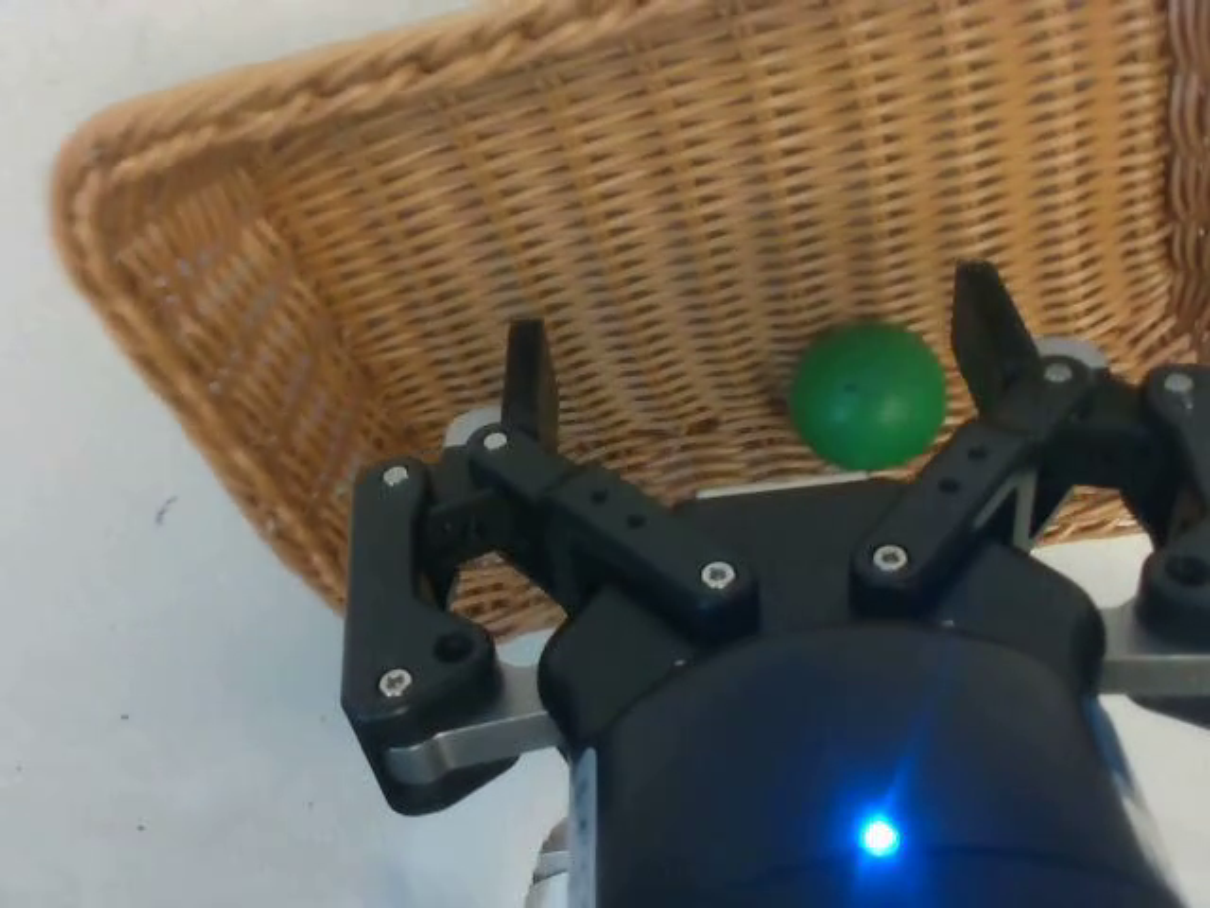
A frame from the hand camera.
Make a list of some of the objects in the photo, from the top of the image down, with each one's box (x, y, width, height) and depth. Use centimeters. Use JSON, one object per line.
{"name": "brown wicker basket", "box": [53, 0, 1157, 607], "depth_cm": 32.8}
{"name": "green ball", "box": [790, 323, 157, 146], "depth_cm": 32.2}

